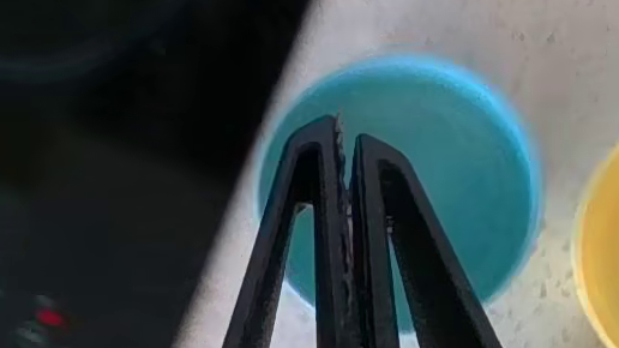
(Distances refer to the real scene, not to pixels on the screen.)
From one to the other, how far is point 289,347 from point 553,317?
11.6cm

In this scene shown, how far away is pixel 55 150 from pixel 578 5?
252mm

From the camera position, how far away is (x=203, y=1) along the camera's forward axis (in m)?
0.373

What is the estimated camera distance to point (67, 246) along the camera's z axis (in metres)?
0.369

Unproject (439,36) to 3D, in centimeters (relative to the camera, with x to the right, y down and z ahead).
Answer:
(5.9, -6.2, 36.1)

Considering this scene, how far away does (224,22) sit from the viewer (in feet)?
1.217

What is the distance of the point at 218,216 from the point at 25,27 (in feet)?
0.444

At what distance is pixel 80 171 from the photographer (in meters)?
0.372

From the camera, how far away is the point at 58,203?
0.372m

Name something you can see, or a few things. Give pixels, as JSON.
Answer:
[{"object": "light blue bowl", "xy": [416, 160]}]

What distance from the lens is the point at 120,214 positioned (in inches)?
14.52

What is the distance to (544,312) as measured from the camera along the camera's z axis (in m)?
0.344

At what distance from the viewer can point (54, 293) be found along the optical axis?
36.8 cm

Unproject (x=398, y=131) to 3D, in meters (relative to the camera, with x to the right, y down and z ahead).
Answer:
(0.036, -0.017, 0.319)

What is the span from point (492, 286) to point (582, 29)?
0.133m
